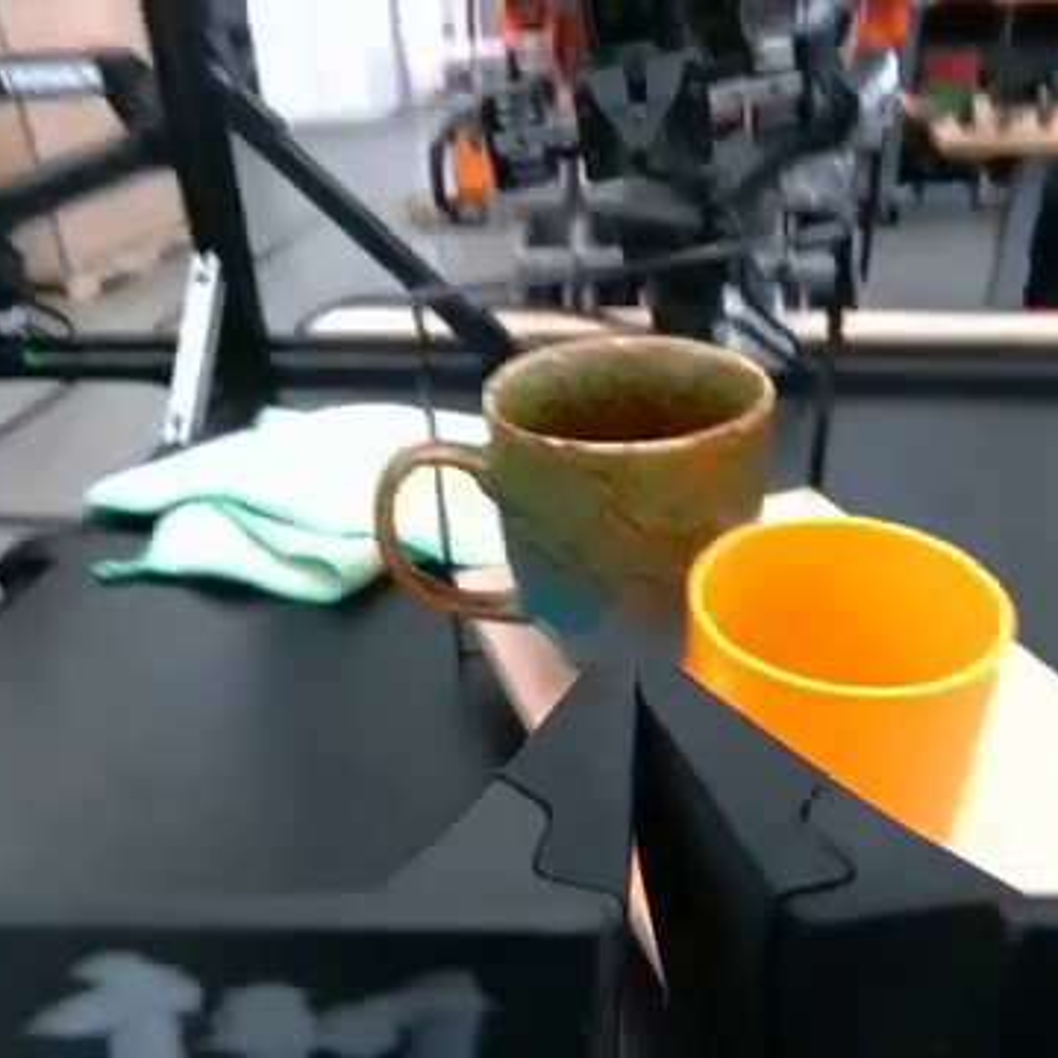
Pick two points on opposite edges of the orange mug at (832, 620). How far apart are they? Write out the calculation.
Real span ~ 8.9 cm
Edges: (715, 543), (987, 724)
Span in the image = sqrt((987 - 715)**2 + (724 - 543)**2) = 327 px
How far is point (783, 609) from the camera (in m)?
0.303
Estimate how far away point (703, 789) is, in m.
0.073
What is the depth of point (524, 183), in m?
0.557
